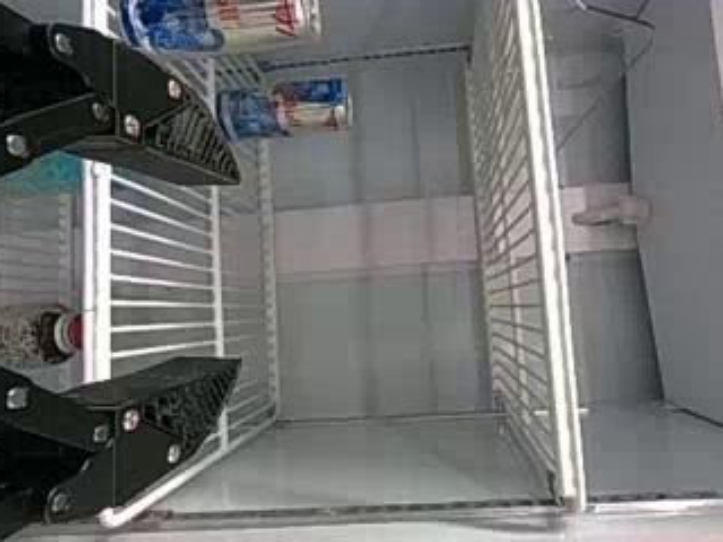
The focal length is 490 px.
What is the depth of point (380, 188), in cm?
65.9
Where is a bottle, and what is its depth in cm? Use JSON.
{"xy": [35, 330], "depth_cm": 48.7}
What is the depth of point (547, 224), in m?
0.287
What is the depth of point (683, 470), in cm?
35.8
